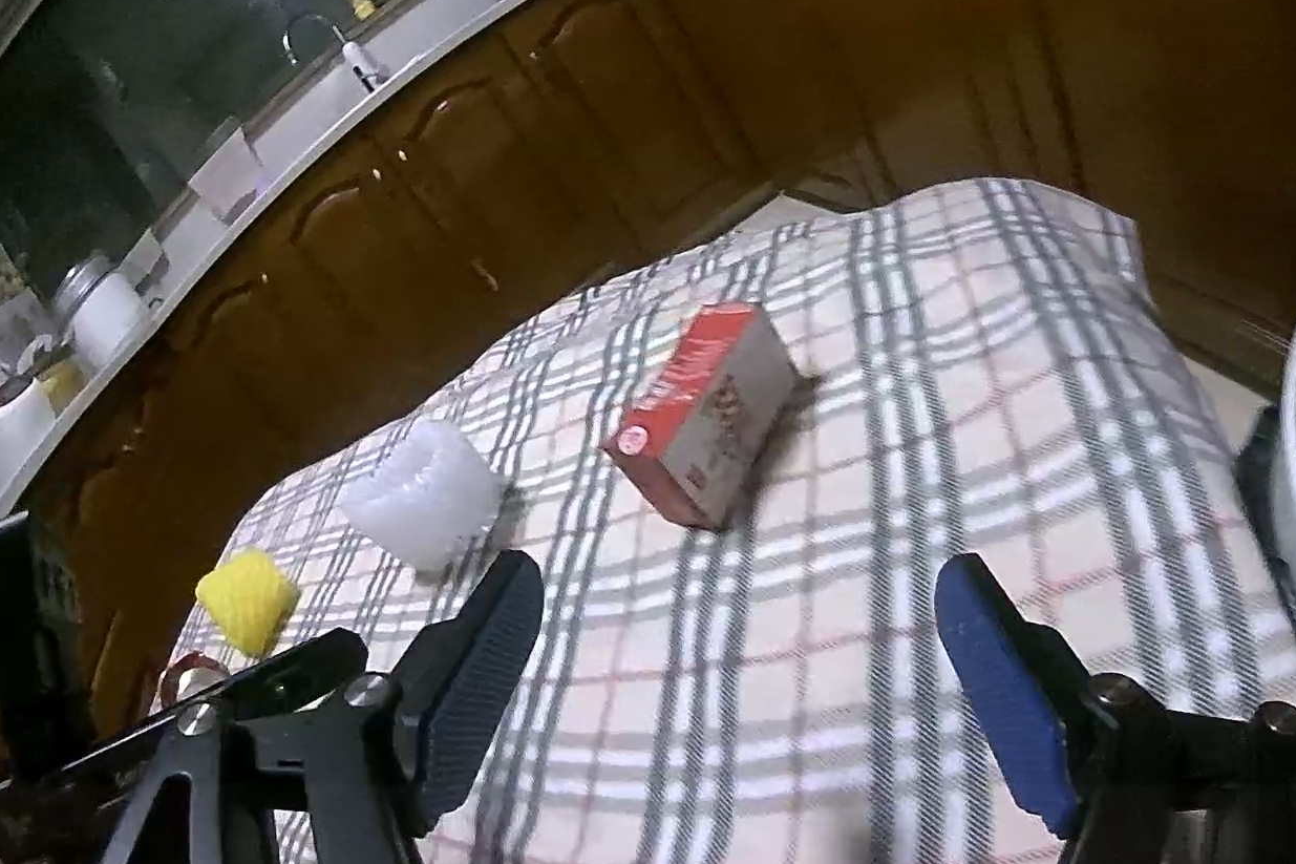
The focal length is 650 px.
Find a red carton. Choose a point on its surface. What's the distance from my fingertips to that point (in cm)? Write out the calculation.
Where the fingertips would meet: pixel (738, 567), depth ≈ 12.9 cm
Red carton: pixel (687, 442), depth ≈ 23.7 cm
Ahead = object depth - fingertip depth = 23.7 - 12.9 = 10.8 cm
Right of the fingertips ≈ -1.7 cm
Down from the fingertips ≈ -1.7 cm
Total distance = √(ahead² + right² + down²) = √(10.8² + (-1.7)² + (-1.7)²) = 11.1 cm
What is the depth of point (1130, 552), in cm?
15.6
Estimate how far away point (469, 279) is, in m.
1.355
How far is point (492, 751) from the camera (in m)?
0.220
